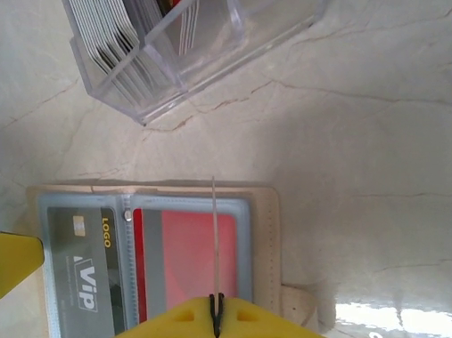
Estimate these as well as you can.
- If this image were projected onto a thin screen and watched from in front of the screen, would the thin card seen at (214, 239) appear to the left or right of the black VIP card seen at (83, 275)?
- right
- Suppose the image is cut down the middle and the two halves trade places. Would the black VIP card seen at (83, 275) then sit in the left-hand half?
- no
